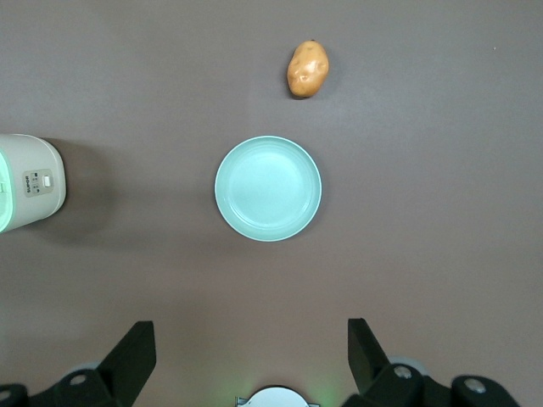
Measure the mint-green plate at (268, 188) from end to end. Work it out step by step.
Real size ~ 19.7 cm
Edges: (230, 151), (305, 226)
Size in the image = sqrt((305 - 230)**2 + (226 - 151)**2) = 106 px
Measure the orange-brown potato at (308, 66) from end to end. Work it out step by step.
Real size ~ 8.9 cm
Edges: (296, 95), (319, 44)
Size in the image = sqrt((319 - 296)**2 + (95 - 44)**2) = 56 px
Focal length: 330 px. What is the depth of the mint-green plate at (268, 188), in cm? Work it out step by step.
Distance = focal length * real size / size in the image = 330 * 19.7 / 106 = 61.3 cm
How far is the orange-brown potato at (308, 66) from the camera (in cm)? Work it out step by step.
Distance = focal length * real size / size in the image = 330 * 8.9 / 56 = 52.4 cm
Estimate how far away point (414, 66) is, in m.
0.58
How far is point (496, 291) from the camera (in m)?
0.66
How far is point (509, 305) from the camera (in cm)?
66.3
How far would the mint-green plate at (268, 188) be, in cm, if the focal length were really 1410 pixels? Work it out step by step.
Distance = focal length * real size / size in the image = 1410 * 19.7 / 106 = 262.0 cm
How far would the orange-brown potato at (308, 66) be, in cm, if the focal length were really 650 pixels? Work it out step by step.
Distance = focal length * real size / size in the image = 650 * 8.9 / 56 = 103.3 cm
